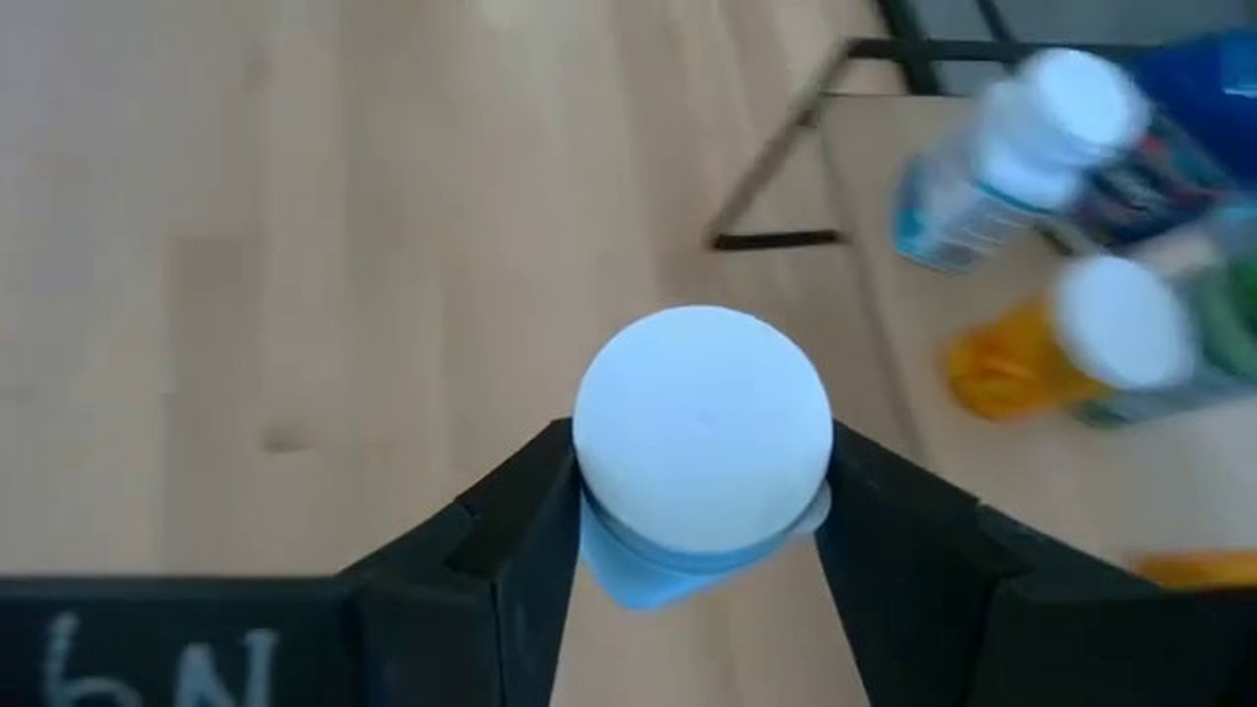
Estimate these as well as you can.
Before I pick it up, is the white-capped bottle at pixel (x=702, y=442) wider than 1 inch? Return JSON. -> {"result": true}
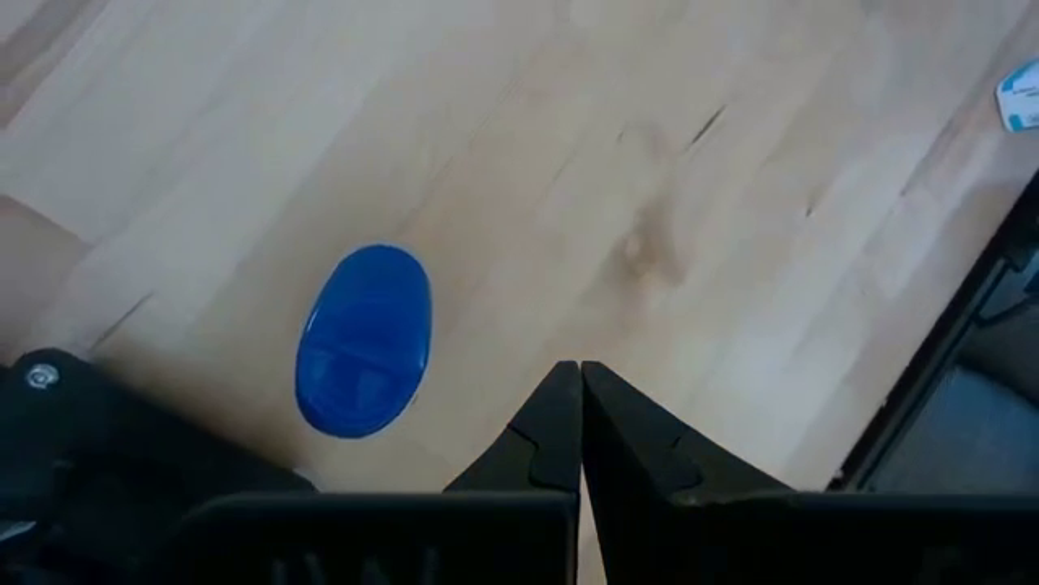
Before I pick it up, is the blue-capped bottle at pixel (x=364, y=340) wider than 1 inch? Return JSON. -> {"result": true}
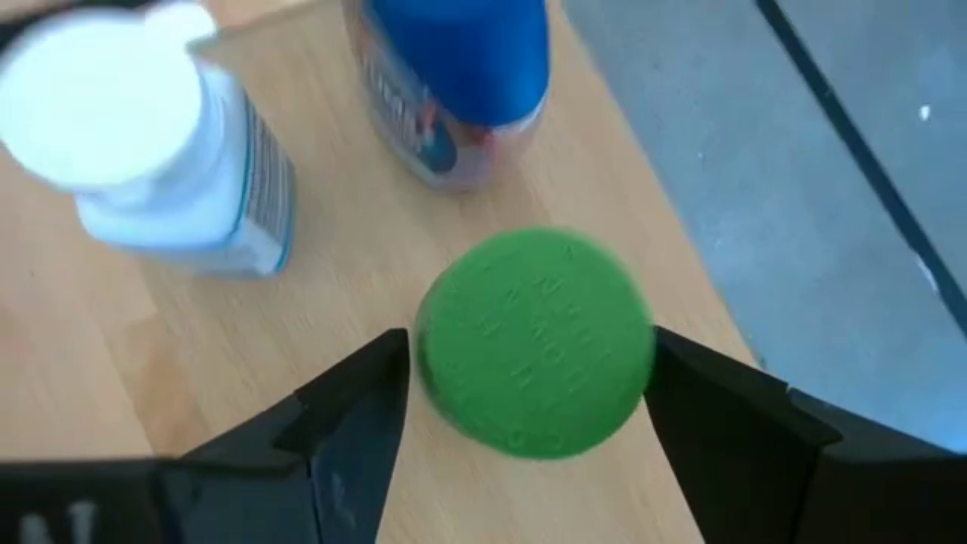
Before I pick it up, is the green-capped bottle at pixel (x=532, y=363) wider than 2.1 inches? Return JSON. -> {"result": false}
